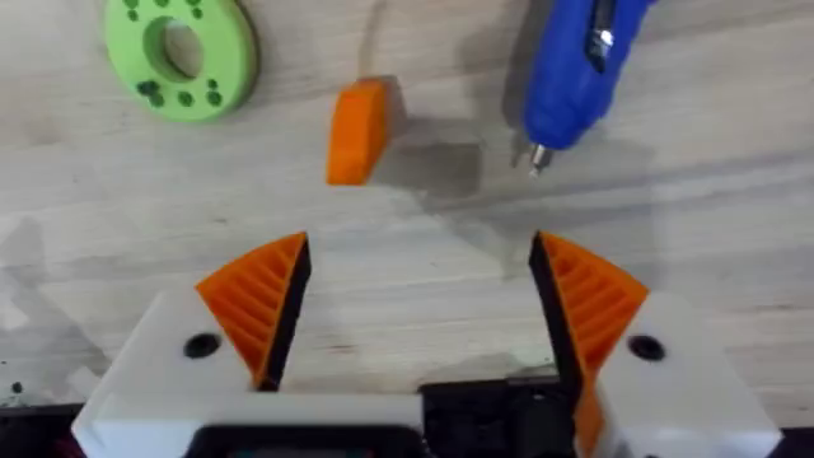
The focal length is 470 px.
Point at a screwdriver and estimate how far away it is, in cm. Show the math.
Location: (575, 69)
Edge pixels: (532, 59), (612, 94)
Apparent size = √((612 - 532)² + (94 - 59)²) = 87 px
Physical size ≈ 4.7 cm
Depth = focal length · physical size / apparent size = 470 · 4.7 / 87 = 25.4 cm
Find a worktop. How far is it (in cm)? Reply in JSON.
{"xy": [420, 205], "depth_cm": 32.7}
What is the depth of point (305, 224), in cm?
34.2
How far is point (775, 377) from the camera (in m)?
0.357
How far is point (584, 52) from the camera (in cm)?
23.7
